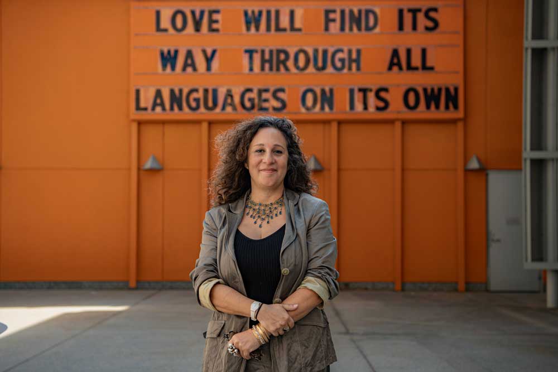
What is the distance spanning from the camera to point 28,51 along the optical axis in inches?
462

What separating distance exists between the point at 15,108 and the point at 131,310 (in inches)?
220

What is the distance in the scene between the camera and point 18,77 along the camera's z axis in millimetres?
11719

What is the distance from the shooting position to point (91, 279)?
37.9 feet

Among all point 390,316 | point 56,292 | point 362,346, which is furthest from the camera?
point 56,292

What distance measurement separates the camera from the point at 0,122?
11680 millimetres

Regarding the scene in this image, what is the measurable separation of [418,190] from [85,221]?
7098mm

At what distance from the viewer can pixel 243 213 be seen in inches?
105

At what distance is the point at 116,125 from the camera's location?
11734mm

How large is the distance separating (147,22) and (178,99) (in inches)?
70.5

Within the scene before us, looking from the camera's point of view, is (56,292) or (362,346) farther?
(56,292)

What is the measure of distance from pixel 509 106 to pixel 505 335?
5.89m

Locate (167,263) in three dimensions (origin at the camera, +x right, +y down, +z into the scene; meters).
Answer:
(-2.36, 1.64, 11.57)

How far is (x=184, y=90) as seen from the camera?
38.1ft

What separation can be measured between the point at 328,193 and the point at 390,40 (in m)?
3.47

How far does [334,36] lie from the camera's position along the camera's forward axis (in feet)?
38.0

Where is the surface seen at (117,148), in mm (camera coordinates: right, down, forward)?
(-3455, -811, 11711)

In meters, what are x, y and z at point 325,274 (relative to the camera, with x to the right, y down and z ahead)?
(0.21, 0.40, 2.46)

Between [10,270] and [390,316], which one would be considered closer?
[390,316]

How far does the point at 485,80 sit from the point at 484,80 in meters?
0.02

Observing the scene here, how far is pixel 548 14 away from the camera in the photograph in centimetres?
988

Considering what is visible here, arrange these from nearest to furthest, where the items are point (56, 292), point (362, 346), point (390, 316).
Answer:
point (362, 346)
point (390, 316)
point (56, 292)

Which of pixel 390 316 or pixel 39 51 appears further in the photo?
pixel 39 51
